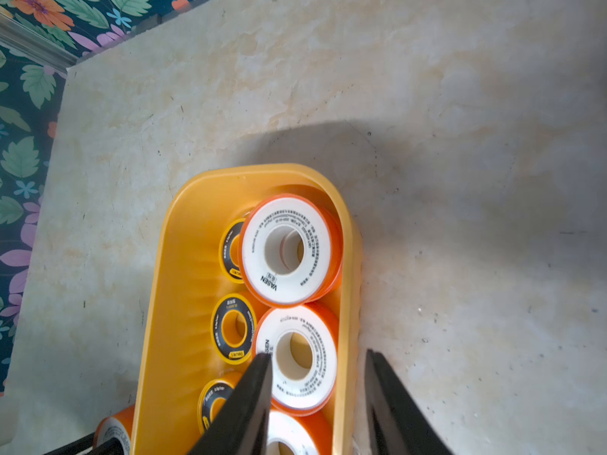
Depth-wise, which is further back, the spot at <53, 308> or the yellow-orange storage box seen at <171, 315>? Out of the spot at <53, 308> and the yellow-orange storage box seen at <171, 315>, the one further from the camera is the spot at <53, 308>.
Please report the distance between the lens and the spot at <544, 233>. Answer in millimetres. The spot at <544, 233> sits 152 millimetres from the camera.
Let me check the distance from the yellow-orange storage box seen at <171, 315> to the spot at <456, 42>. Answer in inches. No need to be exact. The actual distance between the yellow-orange storage box seen at <171, 315> and the spot at <456, 42> is close to 12 inches.
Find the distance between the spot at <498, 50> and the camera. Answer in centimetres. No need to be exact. Relative to the camera, the spot at <498, 50> sits at a depth of 17 centimetres.
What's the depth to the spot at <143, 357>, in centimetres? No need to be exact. Along the camera's viewing axis, the spot at <143, 357> is 20 centimetres out.
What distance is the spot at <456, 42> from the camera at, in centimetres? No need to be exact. The distance from the camera to the spot at <456, 42> is 19 centimetres.
